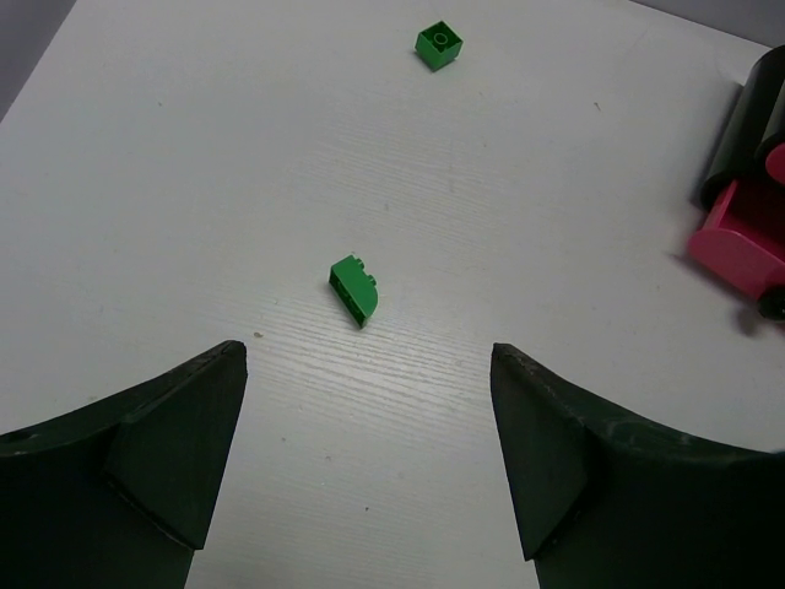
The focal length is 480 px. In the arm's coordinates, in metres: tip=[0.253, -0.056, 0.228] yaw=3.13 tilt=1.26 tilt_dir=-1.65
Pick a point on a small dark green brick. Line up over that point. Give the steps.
Small dark green brick: at (437, 48)
Going straight down, the gripper lands at: (318, 427)
Error right in the picture ~ 0.094 m
Error up in the picture ~ 0.353 m
Picture right, in the arm's axes = (cos(yaw), sin(yaw)) = (cos(3.13), sin(3.13)) = (-1.000, 0.012)
Picture up, in the arm's axes = (-sin(yaw), cos(yaw)) = (-0.012, -1.000)
Move = error right * picture right + error up * picture up = 0.094 * (-1.000, 0.012) + 0.353 * (-0.012, -1.000) = (-0.098, -0.352) m
Goal = tip + move = (0.253, -0.056) + (-0.098, -0.352) = (0.155, -0.408) m
Length of the move = sqrt((-0.098)**2 + (-0.352)**2) = 0.365 m
Lined up before moving (within 0.02 m)? 0.365 >= 0.02, so no
